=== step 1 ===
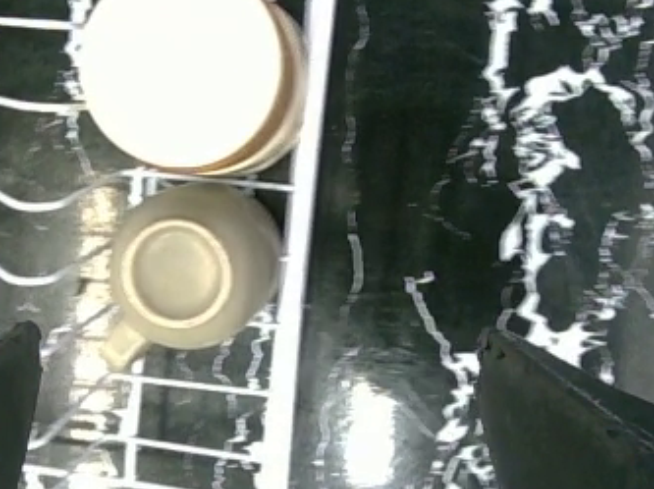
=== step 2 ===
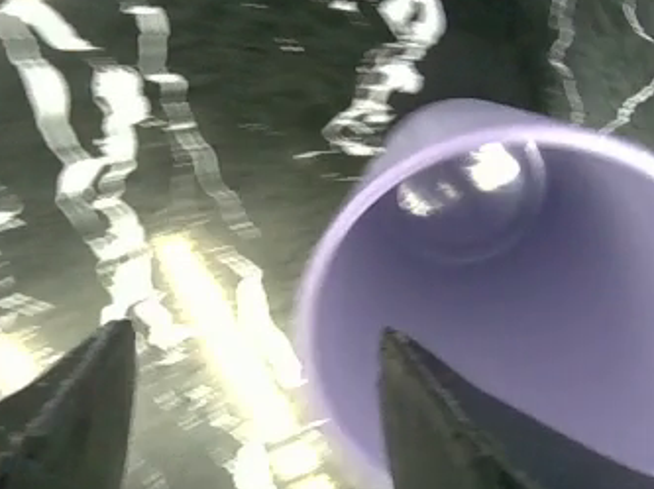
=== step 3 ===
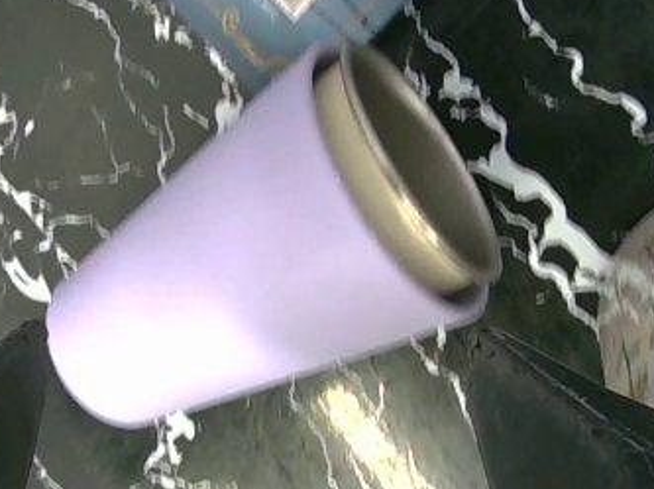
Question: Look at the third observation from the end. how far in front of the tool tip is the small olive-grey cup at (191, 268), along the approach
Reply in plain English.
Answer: Projected onto the approach axis, the distance from the fingertips to the small olive-grey cup at (191, 268) comes to 9.1 cm.

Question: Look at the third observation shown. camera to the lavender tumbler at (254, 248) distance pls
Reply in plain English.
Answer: The distance between the lens and the lavender tumbler at (254, 248) is 20.0 cm.

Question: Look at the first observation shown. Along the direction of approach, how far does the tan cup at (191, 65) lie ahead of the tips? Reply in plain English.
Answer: Along where the gripper points, the separation between its tips and the tan cup at (191, 65) is 11.5 cm.

